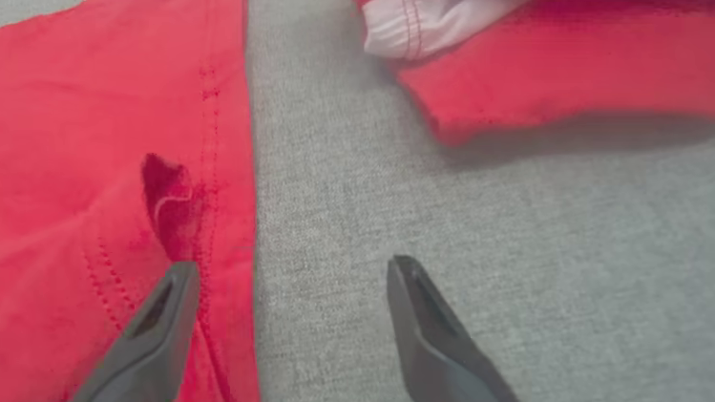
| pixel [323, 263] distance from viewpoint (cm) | 13.4 |
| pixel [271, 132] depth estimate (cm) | 16.7 |
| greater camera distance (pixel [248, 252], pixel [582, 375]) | pixel [248, 252] |
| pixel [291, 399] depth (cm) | 11.1 |
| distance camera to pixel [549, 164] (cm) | 14.5 |
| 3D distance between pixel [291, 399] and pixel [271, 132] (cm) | 9.3 |
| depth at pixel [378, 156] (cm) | 15.7 |
